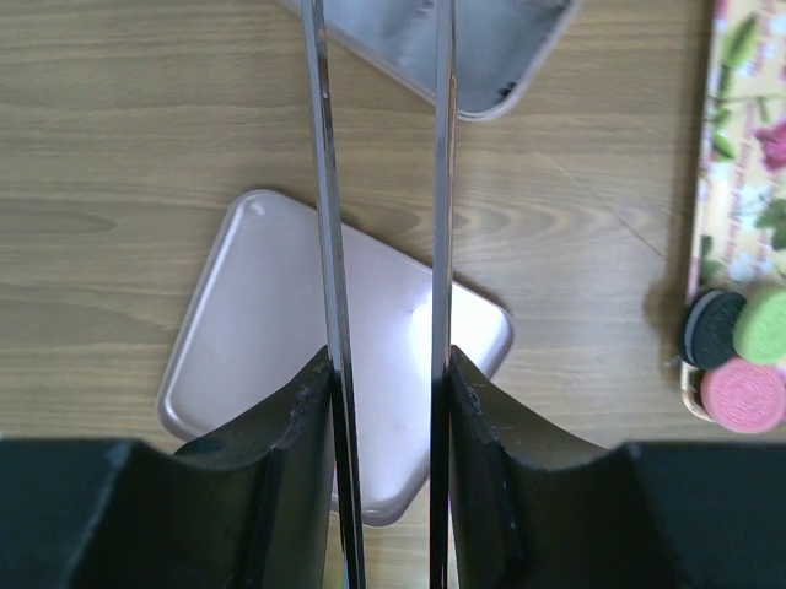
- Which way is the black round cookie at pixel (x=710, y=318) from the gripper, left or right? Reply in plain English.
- To bring the tool in line with the black round cookie at pixel (x=710, y=318), nudge it right.
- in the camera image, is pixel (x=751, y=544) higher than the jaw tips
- No.
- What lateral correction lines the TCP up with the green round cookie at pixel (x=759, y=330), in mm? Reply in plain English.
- The side-to-side move that centers the gripper on the green round cookie at pixel (x=759, y=330) is 200 millimetres right.
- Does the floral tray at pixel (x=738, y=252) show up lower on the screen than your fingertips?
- No.
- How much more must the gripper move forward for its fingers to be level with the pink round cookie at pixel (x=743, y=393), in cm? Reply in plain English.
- Projected onto the approach axis, the distance from the fingertips to the pink round cookie at pixel (x=743, y=393) comes to 5.2 centimetres.
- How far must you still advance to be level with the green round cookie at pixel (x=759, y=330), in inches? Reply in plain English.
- The approach-axis offset between the TCP and the green round cookie at pixel (x=759, y=330) is 2.7 inches.
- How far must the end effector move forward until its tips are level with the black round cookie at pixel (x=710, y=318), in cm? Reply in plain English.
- Along where the gripper points, the separation between its tips and the black round cookie at pixel (x=710, y=318) is 7.2 centimetres.
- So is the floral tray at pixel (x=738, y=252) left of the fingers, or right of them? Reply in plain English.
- Relative to the gripper, the floral tray at pixel (x=738, y=252) is on the right.
